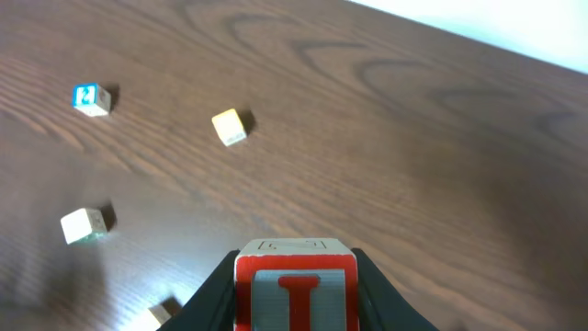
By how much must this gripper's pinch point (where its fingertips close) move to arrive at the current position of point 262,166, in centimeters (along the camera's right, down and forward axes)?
(-3.6, -3.1, 27.9)

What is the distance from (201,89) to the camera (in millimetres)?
404

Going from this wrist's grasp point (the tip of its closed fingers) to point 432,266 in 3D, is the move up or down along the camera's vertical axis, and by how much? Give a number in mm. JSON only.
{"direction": "down", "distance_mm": 81}

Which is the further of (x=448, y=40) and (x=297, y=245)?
(x=448, y=40)

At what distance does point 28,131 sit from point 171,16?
0.825ft

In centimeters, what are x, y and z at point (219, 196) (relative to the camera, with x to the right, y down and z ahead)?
(-8.8, 3.9, 36.6)

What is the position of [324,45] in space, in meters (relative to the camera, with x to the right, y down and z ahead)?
(0.047, -0.166, 0.417)

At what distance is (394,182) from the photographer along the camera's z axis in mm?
363

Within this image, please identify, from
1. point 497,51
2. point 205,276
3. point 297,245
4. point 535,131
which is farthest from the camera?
point 497,51

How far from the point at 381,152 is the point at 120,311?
1.177ft

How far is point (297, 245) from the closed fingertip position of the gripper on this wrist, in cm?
1.2

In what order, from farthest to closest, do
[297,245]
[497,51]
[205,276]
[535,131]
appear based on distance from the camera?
1. [497,51]
2. [535,131]
3. [205,276]
4. [297,245]

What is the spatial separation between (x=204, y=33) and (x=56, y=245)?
0.34 meters

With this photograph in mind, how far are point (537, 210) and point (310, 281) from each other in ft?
1.31

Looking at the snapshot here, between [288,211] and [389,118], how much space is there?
17.7 centimetres

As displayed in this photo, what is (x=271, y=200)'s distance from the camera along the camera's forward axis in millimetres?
362

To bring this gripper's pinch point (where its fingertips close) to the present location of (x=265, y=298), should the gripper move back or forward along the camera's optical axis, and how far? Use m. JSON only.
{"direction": "back", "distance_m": 0.023}

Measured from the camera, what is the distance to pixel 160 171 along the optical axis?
1.235ft

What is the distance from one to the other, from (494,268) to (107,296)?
44.3cm

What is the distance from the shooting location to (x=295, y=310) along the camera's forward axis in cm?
7.2

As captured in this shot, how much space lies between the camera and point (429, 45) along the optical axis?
0.41m

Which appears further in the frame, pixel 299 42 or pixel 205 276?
pixel 299 42

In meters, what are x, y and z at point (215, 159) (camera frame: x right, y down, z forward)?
(-0.096, -0.006, 0.378)

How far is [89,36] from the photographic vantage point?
43.3 centimetres

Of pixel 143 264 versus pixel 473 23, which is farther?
pixel 473 23

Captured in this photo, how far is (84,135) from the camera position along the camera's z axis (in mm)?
392

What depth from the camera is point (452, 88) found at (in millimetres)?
394
